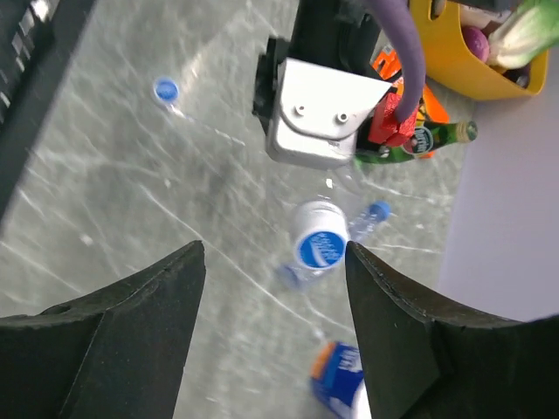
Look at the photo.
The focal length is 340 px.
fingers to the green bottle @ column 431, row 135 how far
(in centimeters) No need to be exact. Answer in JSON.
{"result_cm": 39}
